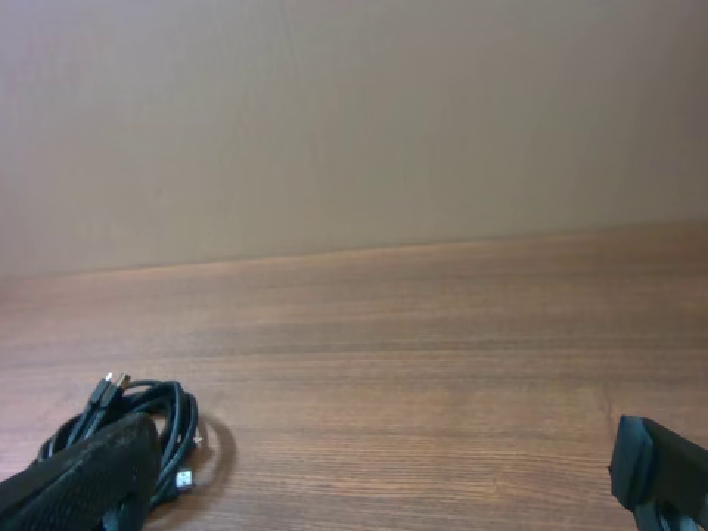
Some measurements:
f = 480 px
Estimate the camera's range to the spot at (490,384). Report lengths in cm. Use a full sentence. The camera sees the spot at (490,384) at a depth of 36.7 centimetres.
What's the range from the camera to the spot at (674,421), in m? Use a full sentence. Seen from the camera, the spot at (674,421) lies at a depth of 0.297 metres.
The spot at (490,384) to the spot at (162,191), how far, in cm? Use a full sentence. The real-world distance between the spot at (490,384) and the spot at (162,191) is approximately 53.6 centimetres.
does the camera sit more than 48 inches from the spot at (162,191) no
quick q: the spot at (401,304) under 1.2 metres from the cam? yes
